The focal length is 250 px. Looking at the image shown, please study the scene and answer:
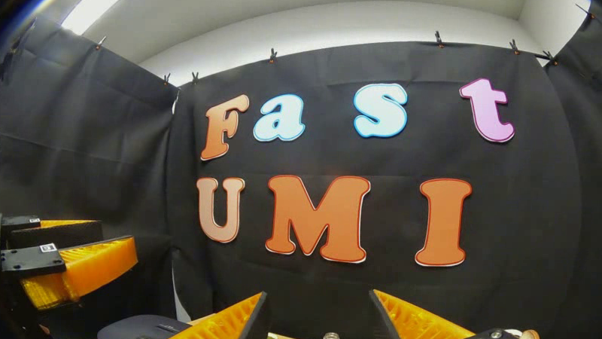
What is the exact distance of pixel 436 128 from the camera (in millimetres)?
716

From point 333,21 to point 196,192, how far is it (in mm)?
1356

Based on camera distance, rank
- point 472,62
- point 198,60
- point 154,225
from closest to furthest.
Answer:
point 472,62
point 154,225
point 198,60

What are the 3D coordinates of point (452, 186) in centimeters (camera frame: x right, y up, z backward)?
(47.5, -5.3, -65.3)

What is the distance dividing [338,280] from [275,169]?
1.642ft

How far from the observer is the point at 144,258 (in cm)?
90.8

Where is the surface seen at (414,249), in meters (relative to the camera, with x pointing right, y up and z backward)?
(0.351, -0.280, -0.655)

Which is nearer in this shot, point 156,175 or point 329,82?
point 329,82

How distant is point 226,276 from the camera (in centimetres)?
89.3

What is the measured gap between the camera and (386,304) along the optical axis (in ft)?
0.37

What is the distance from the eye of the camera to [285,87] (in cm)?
95.9

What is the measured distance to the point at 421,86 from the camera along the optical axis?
0.77m

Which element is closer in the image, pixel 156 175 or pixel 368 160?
pixel 368 160

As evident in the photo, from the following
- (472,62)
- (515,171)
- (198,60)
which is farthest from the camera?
(198,60)

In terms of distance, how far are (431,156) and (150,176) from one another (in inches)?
48.24

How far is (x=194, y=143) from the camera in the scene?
3.652 feet

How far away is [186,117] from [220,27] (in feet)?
3.14

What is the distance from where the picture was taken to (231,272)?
886 millimetres

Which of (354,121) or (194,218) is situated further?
(194,218)

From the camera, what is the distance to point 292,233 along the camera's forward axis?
0.82m

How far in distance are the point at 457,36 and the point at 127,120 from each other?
5.912ft

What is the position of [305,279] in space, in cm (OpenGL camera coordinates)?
(1.0, -43.2, -76.5)

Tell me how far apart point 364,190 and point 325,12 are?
4.465ft
